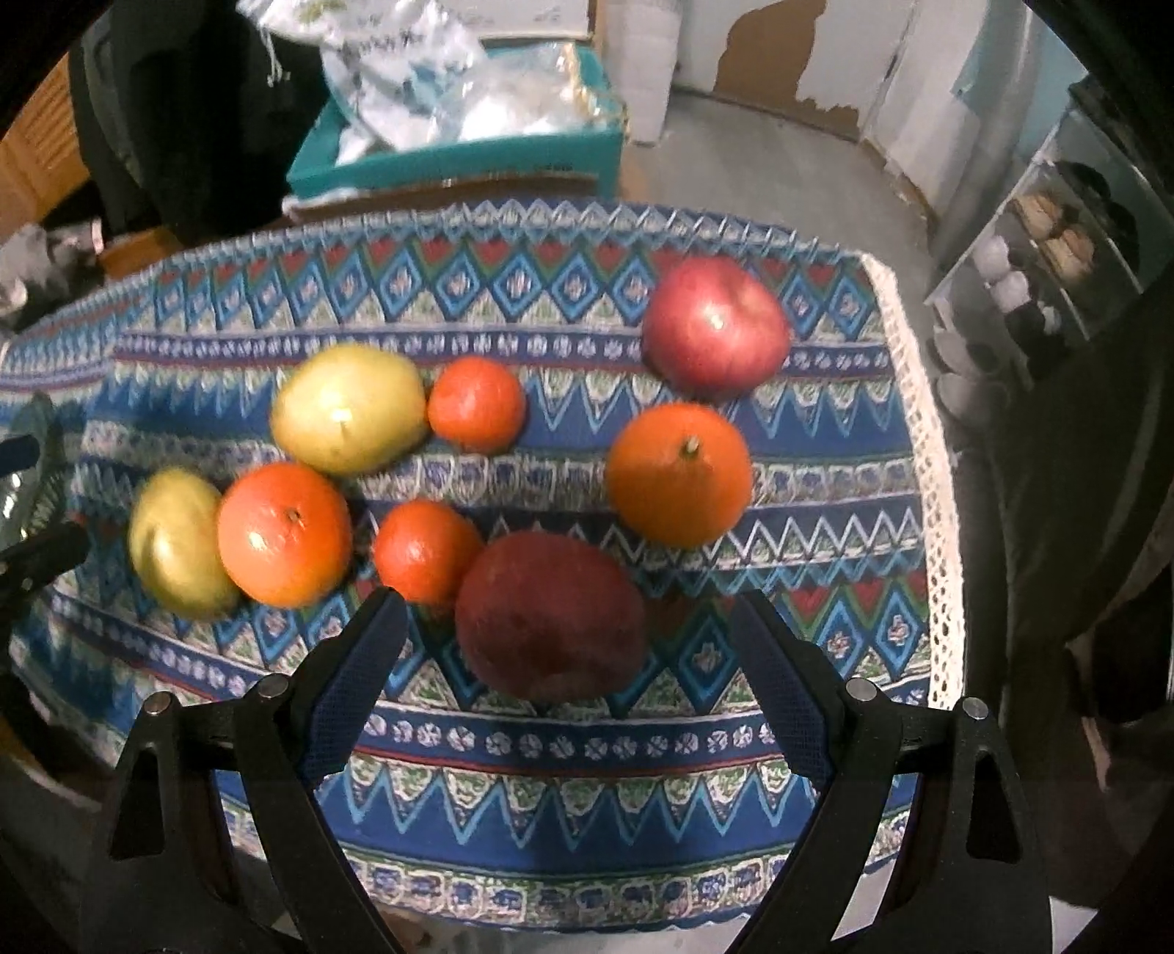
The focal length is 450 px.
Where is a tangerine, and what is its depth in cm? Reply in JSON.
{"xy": [478, 398], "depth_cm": 19.6}
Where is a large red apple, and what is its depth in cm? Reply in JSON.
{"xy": [715, 326], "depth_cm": 18.5}
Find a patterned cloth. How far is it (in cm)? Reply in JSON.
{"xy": [650, 806], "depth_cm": 16.2}
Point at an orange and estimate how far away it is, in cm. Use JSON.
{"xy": [283, 528], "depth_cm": 16.0}
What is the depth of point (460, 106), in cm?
35.2
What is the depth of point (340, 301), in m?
0.25
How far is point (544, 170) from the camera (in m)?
0.38
